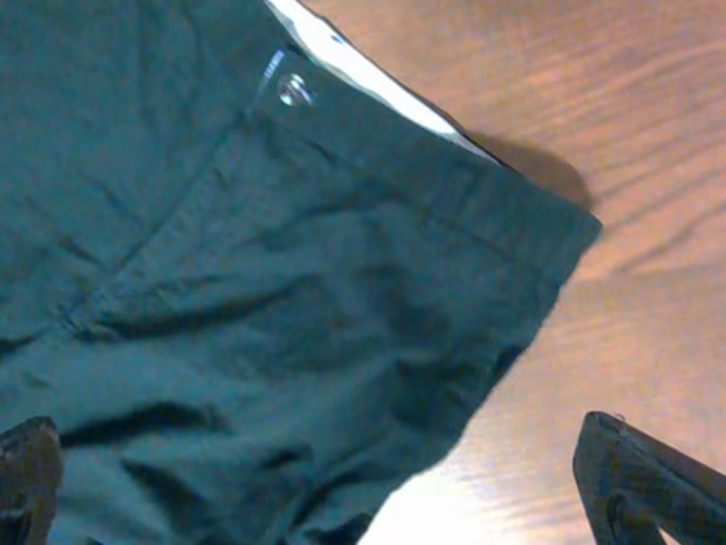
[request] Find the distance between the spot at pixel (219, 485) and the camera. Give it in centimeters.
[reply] It's 32 cm away.
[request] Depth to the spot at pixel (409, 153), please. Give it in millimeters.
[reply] 314 mm from the camera.
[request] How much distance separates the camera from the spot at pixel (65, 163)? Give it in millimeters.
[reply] Somewhere near 312 mm.
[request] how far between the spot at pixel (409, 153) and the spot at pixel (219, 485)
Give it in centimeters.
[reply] Straight line: 23 cm.
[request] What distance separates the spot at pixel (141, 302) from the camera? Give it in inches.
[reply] Close to 13 in.
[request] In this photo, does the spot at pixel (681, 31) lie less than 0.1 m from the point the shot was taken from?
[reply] no
